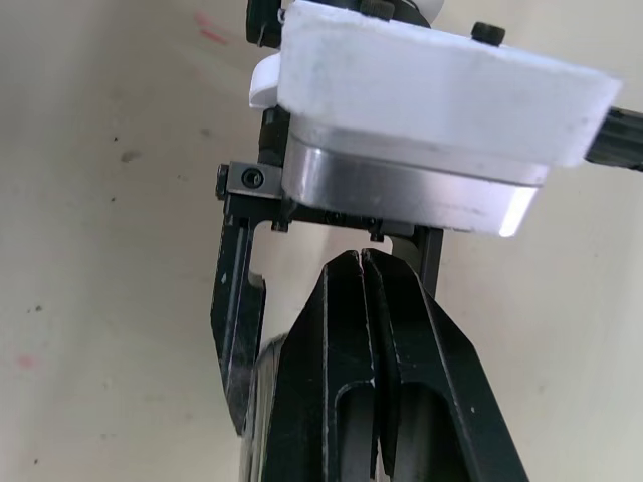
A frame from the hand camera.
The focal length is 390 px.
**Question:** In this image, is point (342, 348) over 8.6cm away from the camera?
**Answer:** No.

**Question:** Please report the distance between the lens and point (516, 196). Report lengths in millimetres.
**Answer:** 66mm.

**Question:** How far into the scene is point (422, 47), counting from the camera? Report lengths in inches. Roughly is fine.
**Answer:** 2in.

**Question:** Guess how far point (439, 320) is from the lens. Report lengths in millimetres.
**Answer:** 69mm.

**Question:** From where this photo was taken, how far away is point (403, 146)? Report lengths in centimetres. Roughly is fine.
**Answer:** 6cm.

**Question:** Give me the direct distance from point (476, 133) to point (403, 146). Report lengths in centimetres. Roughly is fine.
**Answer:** 1cm.

